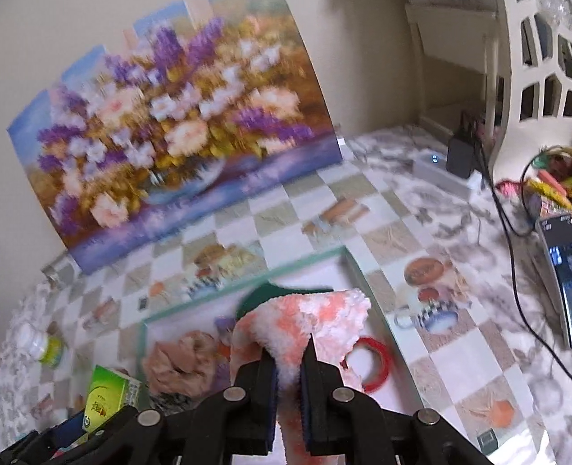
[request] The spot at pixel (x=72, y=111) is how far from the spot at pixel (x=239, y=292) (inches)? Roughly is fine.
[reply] 18 inches
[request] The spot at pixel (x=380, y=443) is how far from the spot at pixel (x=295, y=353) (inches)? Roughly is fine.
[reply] 2 inches
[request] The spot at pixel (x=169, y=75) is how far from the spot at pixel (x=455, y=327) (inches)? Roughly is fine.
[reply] 22 inches
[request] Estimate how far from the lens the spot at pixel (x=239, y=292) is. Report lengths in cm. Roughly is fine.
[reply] 34 centimeters
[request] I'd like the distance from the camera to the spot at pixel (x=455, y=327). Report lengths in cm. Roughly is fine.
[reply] 25 centimeters
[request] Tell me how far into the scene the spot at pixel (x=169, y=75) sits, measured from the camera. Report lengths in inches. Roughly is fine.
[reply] 15 inches
